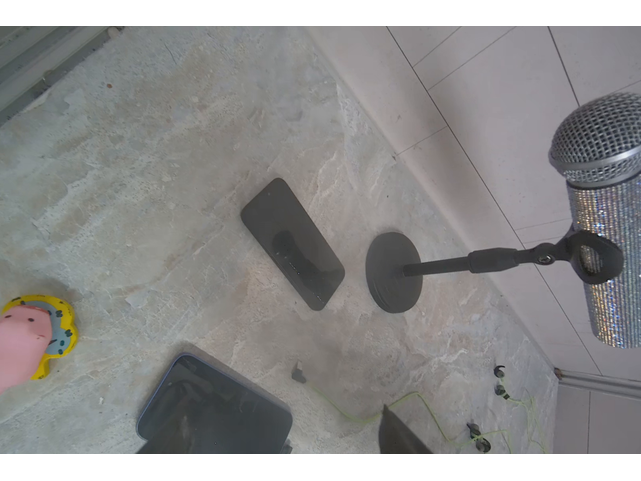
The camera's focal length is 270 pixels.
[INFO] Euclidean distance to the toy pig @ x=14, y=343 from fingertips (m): 0.180
